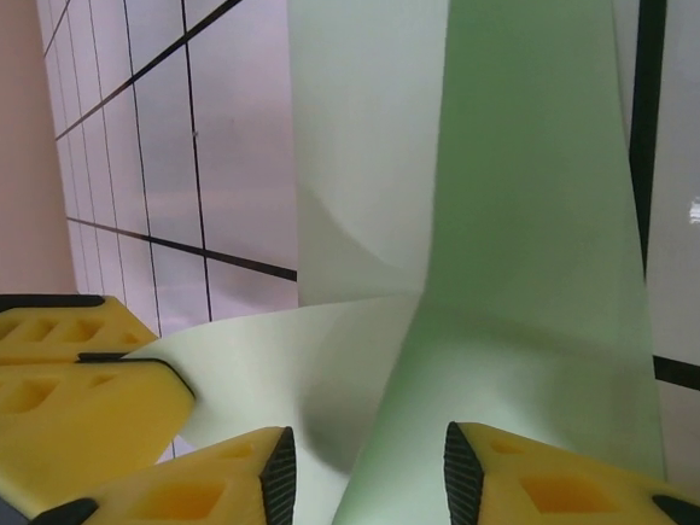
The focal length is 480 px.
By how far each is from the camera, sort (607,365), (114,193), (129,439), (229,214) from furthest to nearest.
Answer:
(114,193) → (229,214) → (129,439) → (607,365)

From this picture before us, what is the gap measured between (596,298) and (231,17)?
16.7cm

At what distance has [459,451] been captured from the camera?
82 mm

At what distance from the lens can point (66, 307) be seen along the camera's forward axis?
0.133 meters

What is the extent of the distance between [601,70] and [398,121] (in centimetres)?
5.0

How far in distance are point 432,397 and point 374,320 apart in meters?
0.027

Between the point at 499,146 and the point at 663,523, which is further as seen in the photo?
the point at 499,146

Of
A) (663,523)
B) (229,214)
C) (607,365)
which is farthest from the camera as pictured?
(229,214)

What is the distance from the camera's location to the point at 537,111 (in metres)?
0.088

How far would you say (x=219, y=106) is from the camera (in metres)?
0.202

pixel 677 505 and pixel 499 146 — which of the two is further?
pixel 499 146

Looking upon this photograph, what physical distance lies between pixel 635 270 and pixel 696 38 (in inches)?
1.38

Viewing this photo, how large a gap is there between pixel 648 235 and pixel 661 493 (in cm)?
3.8

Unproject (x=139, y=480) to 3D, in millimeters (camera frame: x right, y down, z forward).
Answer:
(-31, 32, 69)

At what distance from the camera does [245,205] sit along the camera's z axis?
0.194 m

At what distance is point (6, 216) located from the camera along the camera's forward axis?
0.634 m

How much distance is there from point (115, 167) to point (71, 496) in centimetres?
32.6

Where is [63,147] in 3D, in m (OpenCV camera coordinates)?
(-0.347, -0.139, 0.584)

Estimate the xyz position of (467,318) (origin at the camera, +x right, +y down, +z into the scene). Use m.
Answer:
(0.027, 0.013, 0.108)

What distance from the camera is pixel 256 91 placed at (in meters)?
0.174

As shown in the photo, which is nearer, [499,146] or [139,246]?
[499,146]

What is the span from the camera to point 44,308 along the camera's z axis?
0.132 m

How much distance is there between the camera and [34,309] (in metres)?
0.132
